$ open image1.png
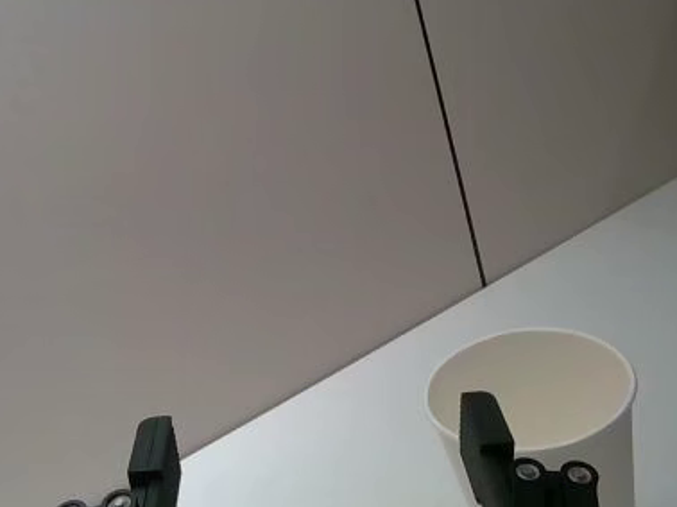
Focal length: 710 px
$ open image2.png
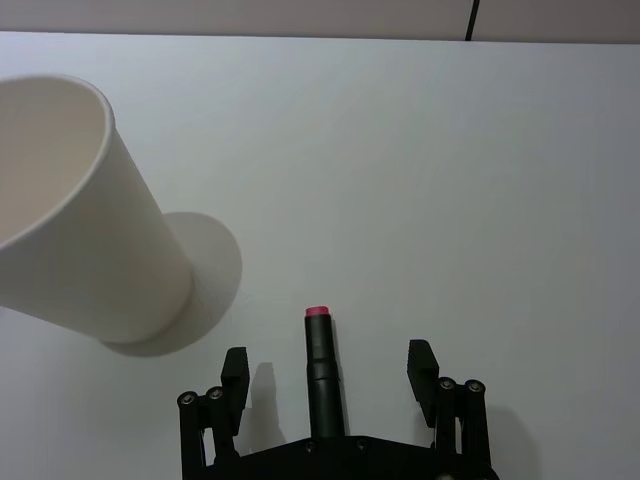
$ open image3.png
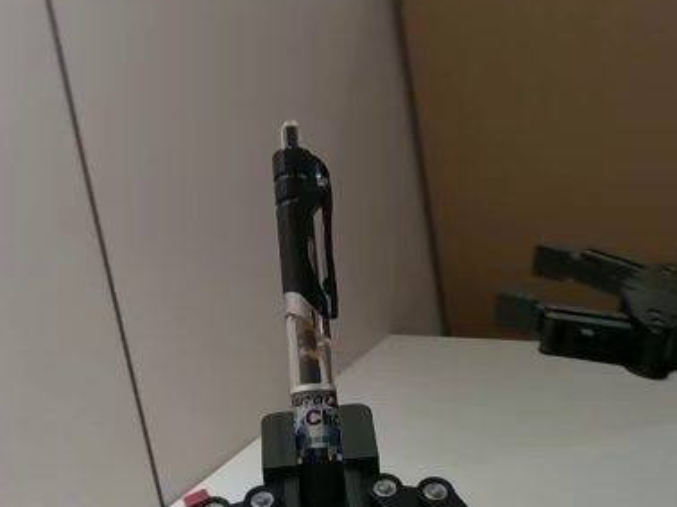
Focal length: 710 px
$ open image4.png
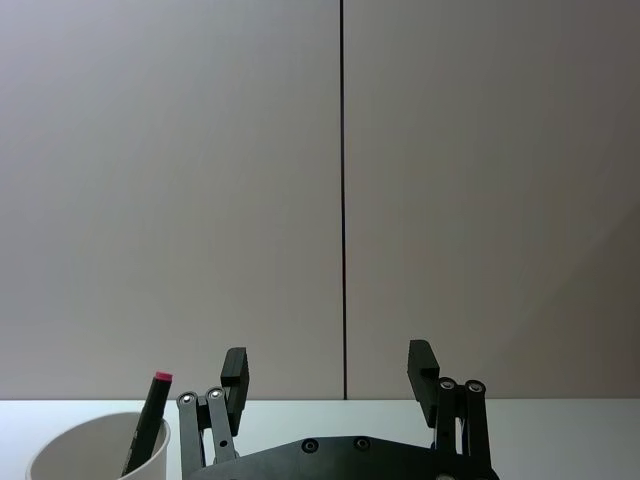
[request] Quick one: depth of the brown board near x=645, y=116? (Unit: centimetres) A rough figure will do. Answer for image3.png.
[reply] 82 cm from the camera.
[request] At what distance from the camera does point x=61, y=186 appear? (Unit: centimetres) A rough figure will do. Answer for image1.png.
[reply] About 43 cm from the camera.
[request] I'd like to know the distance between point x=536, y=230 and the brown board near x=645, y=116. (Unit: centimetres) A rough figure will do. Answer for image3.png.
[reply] roughly 19 cm
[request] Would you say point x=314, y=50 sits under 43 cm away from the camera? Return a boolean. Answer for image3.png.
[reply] False
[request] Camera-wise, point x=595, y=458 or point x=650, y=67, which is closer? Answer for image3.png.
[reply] Going with point x=595, y=458.
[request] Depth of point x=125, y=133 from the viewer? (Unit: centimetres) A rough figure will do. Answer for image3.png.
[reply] Maybe 58 cm.
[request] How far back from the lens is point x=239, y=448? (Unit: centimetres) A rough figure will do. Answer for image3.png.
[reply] About 69 cm.
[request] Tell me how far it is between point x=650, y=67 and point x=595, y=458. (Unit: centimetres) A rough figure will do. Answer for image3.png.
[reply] I'd say 44 cm.
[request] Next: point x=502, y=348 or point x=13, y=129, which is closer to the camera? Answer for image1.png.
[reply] Point x=502, y=348.
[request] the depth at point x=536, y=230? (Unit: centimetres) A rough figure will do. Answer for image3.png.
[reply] Somewhere near 93 cm.
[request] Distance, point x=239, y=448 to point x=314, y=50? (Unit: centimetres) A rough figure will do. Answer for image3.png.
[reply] About 44 cm apart.
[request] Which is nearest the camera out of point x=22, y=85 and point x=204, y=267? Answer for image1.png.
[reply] Point x=22, y=85 is nearer the lens.
